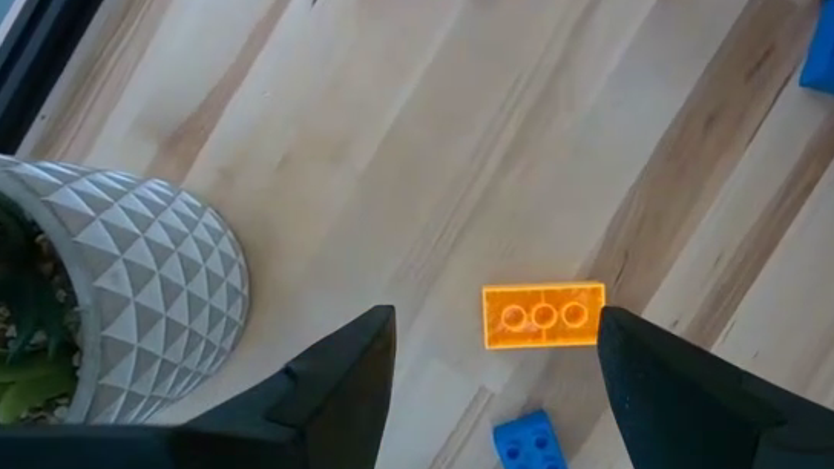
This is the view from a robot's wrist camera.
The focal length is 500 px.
Q: Shove the orange three-stud block at column 543, row 316 toward the potted plant: does it go right or left in this picture?
A: Left
Q: To help a person at the camera spot the small blue block at column 529, row 451, should I tell them it's right or left of the potted plant?
A: Right
Q: Does the potted plant fail to be farther from the lens than the small blue block at column 529, row 451?
A: Yes
